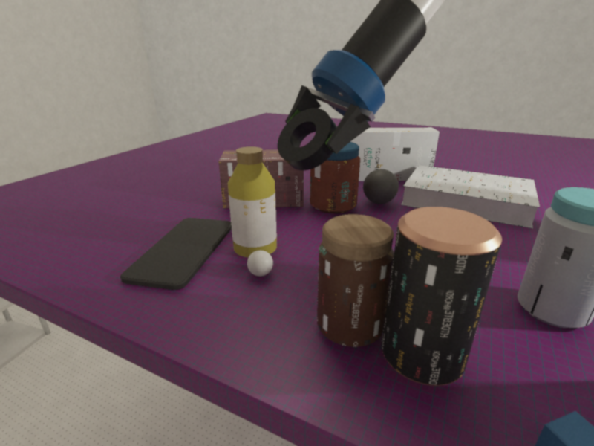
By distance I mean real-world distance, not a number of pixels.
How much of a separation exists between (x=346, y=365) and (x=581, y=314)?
0.697 feet

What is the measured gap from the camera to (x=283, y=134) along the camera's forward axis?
390 millimetres

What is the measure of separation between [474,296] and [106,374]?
5.045 feet

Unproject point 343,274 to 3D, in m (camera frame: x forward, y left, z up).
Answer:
(0.268, -0.035, -0.039)

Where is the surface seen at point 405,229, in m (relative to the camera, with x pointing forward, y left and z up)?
(0.239, -0.073, -0.004)

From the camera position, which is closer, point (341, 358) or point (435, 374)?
point (435, 374)

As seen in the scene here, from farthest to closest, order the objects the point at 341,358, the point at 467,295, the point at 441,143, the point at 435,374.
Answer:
the point at 441,143
the point at 341,358
the point at 435,374
the point at 467,295

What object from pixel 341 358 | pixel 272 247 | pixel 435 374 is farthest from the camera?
pixel 272 247

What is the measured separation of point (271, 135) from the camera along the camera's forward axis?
1.058 meters

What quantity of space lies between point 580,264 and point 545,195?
1.280ft

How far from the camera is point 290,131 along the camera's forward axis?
386 millimetres

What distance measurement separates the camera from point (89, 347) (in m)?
1.509

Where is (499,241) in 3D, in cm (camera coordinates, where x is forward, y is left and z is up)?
(22.5, -12.8, -1.2)

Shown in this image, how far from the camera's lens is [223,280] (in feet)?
1.285

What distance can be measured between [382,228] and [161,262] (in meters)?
0.263

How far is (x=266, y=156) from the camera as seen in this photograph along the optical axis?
55.8 cm

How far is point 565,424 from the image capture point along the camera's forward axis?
213 millimetres

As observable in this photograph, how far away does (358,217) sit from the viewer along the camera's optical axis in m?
0.299

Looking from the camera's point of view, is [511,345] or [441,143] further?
[441,143]

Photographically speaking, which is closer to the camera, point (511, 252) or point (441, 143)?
point (511, 252)

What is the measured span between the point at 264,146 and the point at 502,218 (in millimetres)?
600

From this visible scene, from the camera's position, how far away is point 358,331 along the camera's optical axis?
0.948 ft

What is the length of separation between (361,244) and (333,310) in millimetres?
65
